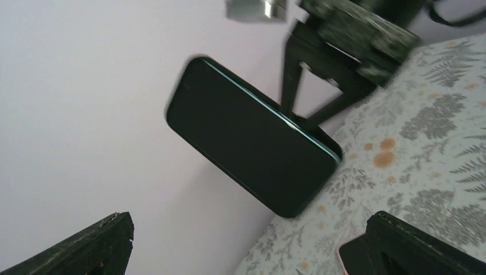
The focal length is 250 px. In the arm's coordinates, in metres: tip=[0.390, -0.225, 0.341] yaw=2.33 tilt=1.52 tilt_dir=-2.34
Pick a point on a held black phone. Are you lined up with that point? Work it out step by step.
Held black phone: pixel (252, 152)
Spot straight below the gripper: below the image
Gap right in the image ≈ -0.018 m
Gap up in the image ≈ 0.106 m
Image right, in the arm's axes = (cos(yaw), sin(yaw)) = (cos(2.33), sin(2.33)) = (-0.688, 0.725)
Image up, in the arm's axes = (-sin(yaw), cos(yaw)) = (-0.725, -0.688)
Move = gap right × image right + gap up × image up = -0.018 × (-0.688, 0.725) + 0.106 × (-0.725, -0.688) = (-0.064, -0.086) m
New position = tip + move = (0.390, -0.225) + (-0.064, -0.086) = (0.326, -0.311) m
Distance to move = √((-0.064)² + (-0.086)²) = 0.107 m
Lined up (within 0.02 m)? 0.107 ≥ 0.02, so no
